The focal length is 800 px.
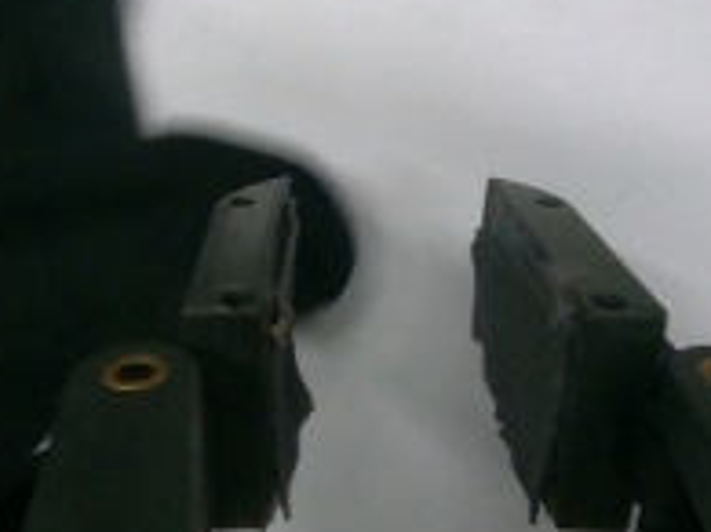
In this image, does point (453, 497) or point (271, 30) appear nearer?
point (453, 497)

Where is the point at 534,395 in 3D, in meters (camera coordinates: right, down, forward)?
(0.019, 0.014, 0.086)

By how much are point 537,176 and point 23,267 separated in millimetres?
105

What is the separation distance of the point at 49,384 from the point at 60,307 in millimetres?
17

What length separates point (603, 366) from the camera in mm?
77

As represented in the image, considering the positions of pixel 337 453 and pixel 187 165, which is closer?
pixel 337 453

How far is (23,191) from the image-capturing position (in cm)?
16.1

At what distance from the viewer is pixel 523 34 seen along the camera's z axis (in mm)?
169

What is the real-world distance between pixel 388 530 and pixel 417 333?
0.111 ft

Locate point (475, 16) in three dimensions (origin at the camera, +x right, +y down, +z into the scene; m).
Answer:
(0.026, -0.054, 0.170)

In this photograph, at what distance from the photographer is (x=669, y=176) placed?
0.512 feet

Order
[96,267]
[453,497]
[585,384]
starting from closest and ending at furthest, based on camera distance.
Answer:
1. [585,384]
2. [453,497]
3. [96,267]

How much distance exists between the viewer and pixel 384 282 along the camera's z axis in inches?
5.89

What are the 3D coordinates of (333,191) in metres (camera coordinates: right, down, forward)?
(-0.005, -0.015, 0.156)

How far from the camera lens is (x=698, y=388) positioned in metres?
0.072

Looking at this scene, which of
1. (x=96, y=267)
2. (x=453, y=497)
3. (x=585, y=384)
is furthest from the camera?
(x=96, y=267)

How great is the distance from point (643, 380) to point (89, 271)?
11.4 centimetres

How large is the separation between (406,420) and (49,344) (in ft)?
0.224

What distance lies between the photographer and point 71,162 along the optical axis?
16.2 centimetres

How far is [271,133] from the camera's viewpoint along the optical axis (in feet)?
0.529

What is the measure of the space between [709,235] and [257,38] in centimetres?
9.9

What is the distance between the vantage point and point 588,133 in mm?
160
